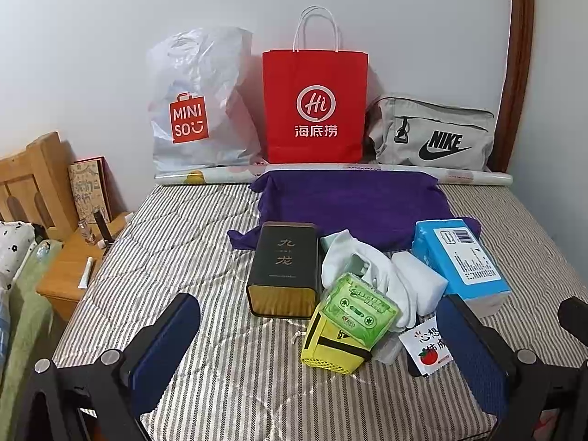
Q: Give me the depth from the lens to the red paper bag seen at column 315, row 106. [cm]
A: 59 cm
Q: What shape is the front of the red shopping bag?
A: Rectangular
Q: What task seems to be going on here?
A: Sorting or packing items on a bed
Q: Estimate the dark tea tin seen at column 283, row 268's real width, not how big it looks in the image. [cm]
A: 8 cm
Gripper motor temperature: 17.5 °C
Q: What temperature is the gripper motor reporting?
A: 17.5 °C
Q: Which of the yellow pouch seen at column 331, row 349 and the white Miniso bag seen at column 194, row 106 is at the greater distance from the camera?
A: the white Miniso bag
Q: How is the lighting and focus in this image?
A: The scene is brightly and evenly lit, and most objects are in clear focus.
